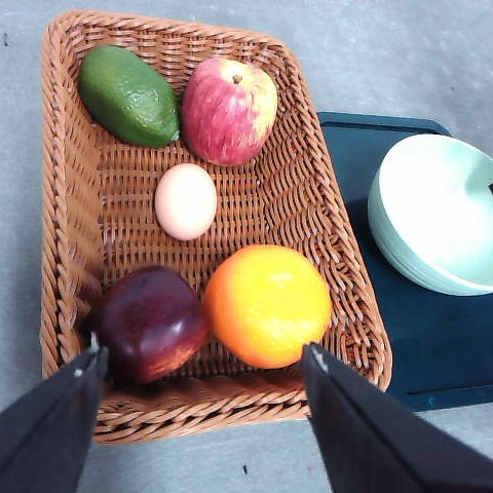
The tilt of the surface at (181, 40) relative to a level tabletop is 66 degrees.
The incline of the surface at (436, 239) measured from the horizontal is 5 degrees.
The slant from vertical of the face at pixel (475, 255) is 54 degrees.
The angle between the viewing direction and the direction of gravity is 33 degrees.
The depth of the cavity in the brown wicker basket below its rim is 0.056 metres.
